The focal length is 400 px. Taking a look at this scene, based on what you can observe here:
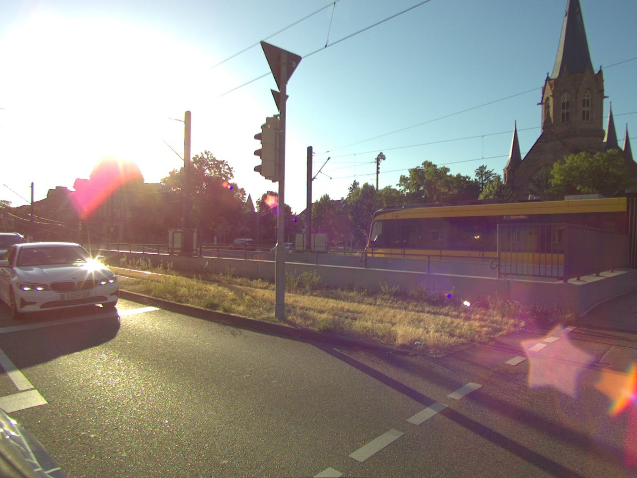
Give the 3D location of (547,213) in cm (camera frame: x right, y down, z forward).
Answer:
(940, -101, 1590)

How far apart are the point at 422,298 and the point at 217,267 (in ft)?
32.1

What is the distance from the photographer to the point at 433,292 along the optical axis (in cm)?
899

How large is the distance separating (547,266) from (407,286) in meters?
8.03

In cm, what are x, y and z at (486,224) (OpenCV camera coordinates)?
(765, -63, 1773)

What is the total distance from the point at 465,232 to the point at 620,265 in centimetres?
729

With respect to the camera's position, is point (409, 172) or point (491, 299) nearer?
point (491, 299)

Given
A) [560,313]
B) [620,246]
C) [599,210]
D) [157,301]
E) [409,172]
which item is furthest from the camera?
[409,172]

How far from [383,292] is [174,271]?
11.8m

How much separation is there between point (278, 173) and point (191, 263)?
12.6 m

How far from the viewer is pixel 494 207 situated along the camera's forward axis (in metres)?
17.5

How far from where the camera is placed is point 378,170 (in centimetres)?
4904

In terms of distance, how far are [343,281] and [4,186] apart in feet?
154

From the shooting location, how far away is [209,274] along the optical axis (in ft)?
51.0

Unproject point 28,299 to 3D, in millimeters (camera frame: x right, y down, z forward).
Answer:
(-5342, 1085, 7576)

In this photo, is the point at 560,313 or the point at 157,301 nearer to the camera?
the point at 560,313

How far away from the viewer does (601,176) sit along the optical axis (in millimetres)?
52566

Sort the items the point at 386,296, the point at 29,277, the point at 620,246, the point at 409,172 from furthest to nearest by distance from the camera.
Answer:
the point at 409,172 > the point at 620,246 > the point at 386,296 > the point at 29,277

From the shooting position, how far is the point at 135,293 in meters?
10.3

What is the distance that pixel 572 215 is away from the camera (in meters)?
15.3

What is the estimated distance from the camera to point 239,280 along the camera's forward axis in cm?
1386

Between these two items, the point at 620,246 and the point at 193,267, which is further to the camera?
the point at 193,267

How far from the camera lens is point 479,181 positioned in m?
71.7
